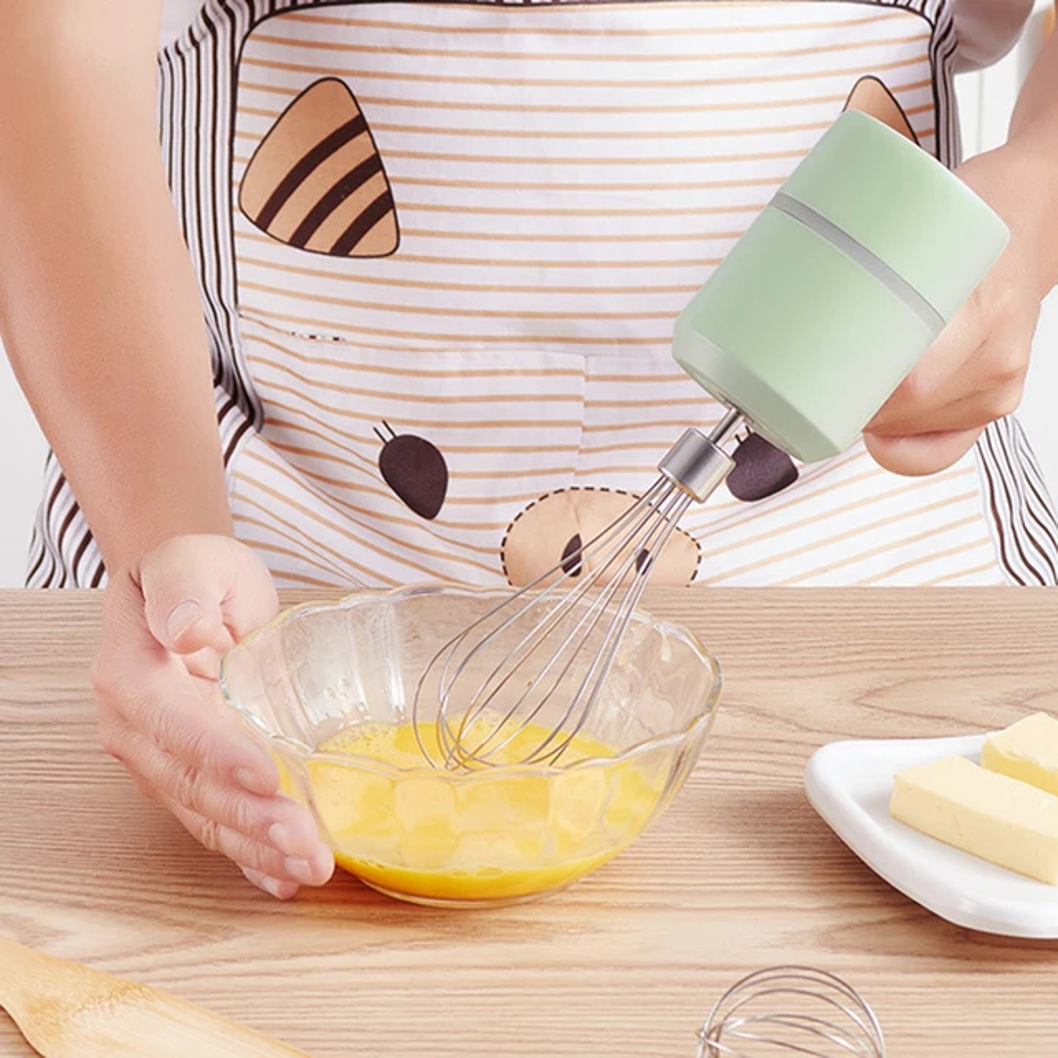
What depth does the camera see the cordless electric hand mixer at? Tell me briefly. 0.830 m from the camera.
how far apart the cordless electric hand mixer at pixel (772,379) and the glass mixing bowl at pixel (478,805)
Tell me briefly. roughly 0.184 m
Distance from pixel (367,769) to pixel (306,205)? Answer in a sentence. That's roughly 0.457 m.
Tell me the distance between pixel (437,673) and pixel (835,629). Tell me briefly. Somewhere around 0.215 m.
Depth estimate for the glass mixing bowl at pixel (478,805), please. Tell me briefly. Somewhere near 0.845 m.
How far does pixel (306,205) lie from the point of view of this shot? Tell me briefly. Roughly 1.220 m from the viewpoint.
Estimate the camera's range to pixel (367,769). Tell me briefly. Roughly 0.844 m from the viewpoint.
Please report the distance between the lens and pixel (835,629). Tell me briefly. About 1.120 m.
